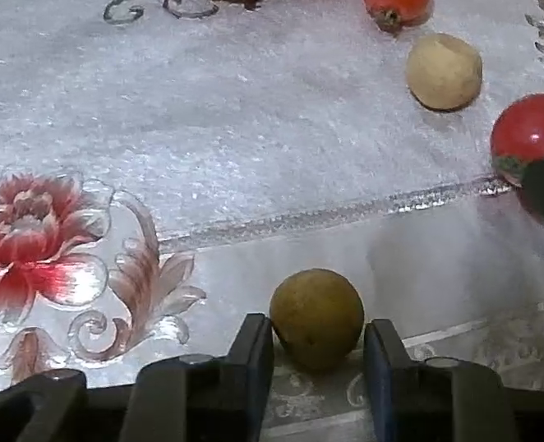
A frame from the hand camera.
Question: What's the z-distance of the surface at column 346, row 174 from the camera, in metres?
Answer: 0.197 metres.

Question: What's the z-distance of the surface at column 212, row 348 from the camera, in metres?
Answer: 0.170 metres.

Question: What's the z-distance of the surface at column 233, row 358 from the camera, in metres?
Answer: 0.120 metres.

Question: What's the z-distance of the surface at column 87, row 157 from the camera, in metres?
Answer: 0.202 metres.

Question: What's the z-distance of the surface at column 483, row 107 from the camera, in metres?
Answer: 0.208 metres.

Question: What's the z-distance of the surface at column 322, row 46 from the camera, in metres?
Answer: 0.225 metres.

